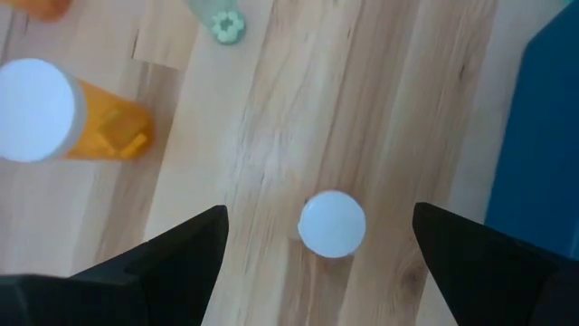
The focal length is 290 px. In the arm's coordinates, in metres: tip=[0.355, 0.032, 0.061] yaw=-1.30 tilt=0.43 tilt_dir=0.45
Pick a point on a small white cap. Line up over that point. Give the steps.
Small white cap: at (332, 225)
Where the gripper would land: (319, 216)
Error right in the picture ≈ 0.004 m
Error up in the picture ≈ -0.003 m
Picture right, in the arm's axes = (cos(yaw), sin(yaw)) = (cos(-1.30), sin(-1.30)) = (0.267, -0.964)
Picture up, in the arm's axes = (-sin(yaw), cos(yaw)) = (0.964, 0.267)
Move = error right × picture right + error up × picture up = 0.004 × (0.267, -0.964) + (-0.003) × (0.964, 0.267) = (-0.002, -0.005) m
Target = tip + move = (0.355, 0.032) + (-0.002, -0.005) = (0.353, 0.027) m
Length of the move = √((-0.002)² + (-0.005)²) = 0.005 m
Already lined up (within 0.02 m)? 0.005 < 0.02, so yes
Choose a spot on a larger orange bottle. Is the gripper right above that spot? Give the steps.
Larger orange bottle: at (54, 114)
Where the gripper would land: (319, 216)
Error right in the picture ≈ -0.107 m
Error up in the picture ≈ 0.040 m
Picture right, in the arm's axes = (cos(yaw), sin(yaw)) = (cos(-1.30), sin(-1.30)) = (0.267, -0.964)
Picture up, in the arm's axes = (-sin(yaw), cos(yaw)) = (0.964, 0.267)
Move = error right × picture right + error up × picture up = -0.107 × (0.267, -0.964) + 0.040 × (0.964, 0.267) = (0.010, 0.114) m
Target = tip + move = (0.355, 0.032) + (0.010, 0.114) = (0.365, 0.146) m
Length of the move = √(0.010² + 0.114²) = 0.114 m
Lined up (within 0.02 m)? 0.114 ≥ 0.02, so no
